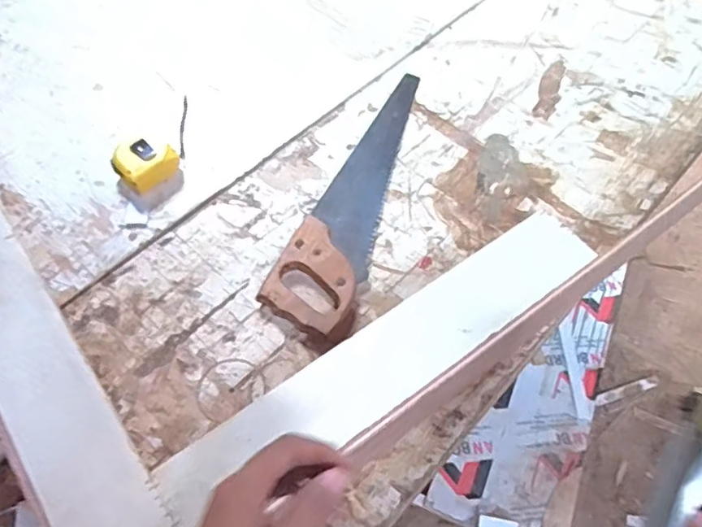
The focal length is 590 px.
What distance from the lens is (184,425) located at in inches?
24.52

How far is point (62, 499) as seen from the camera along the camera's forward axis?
1.605 feet

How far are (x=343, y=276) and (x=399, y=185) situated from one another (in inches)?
6.99

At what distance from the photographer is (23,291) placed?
1.924ft

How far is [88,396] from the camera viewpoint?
1.748 feet

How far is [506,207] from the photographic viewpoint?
0.797m

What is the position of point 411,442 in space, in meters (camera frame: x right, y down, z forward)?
(0.064, 0.190, 0.621)

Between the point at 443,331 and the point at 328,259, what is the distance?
0.197m

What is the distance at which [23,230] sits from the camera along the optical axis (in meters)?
0.737

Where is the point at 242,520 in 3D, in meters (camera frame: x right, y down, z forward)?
(-0.066, 0.155, 0.354)

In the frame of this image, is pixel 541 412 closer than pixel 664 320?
Yes

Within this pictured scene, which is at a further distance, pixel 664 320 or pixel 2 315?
pixel 664 320

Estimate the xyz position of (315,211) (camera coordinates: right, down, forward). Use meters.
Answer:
(-0.046, -0.067, 0.761)

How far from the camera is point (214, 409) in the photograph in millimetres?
634

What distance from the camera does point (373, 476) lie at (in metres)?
0.601

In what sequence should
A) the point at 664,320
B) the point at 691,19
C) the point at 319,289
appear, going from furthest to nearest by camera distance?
1. the point at 664,320
2. the point at 691,19
3. the point at 319,289

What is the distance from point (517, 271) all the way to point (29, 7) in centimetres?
91.2

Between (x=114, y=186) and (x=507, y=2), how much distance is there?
740 millimetres

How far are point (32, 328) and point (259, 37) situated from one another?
0.595m

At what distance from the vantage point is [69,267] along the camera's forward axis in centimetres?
72.1

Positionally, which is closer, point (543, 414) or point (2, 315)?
point (2, 315)

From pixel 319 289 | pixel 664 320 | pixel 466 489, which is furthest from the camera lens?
pixel 664 320

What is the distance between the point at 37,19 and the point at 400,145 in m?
0.644
